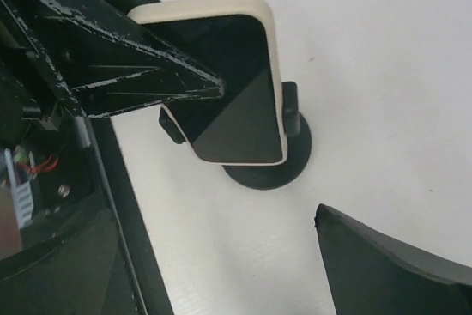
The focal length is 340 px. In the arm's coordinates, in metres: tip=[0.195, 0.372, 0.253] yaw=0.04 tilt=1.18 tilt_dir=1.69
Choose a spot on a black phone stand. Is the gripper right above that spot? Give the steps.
Black phone stand: at (263, 178)
Going straight down, the gripper lands at: (258, 251)
Offset right in the picture ~ 0.010 m
Offset up in the picture ~ 0.082 m
Picture right, in the arm's axes = (cos(yaw), sin(yaw)) = (cos(0.04), sin(0.04)) = (0.999, 0.040)
Picture up, in the arm's axes = (-sin(yaw), cos(yaw)) = (-0.040, 0.999)
Move = offset right * picture right + offset up * picture up = 0.010 * (0.999, 0.040) + 0.082 * (-0.040, 0.999) = (0.007, 0.082) m
Goal = tip + move = (0.195, 0.372) + (0.007, 0.082) = (0.202, 0.454) m
Length of the move = sqrt(0.007**2 + 0.082**2) = 0.082 m
Lined up (within 0.02 m)? 0.082 >= 0.02, so no
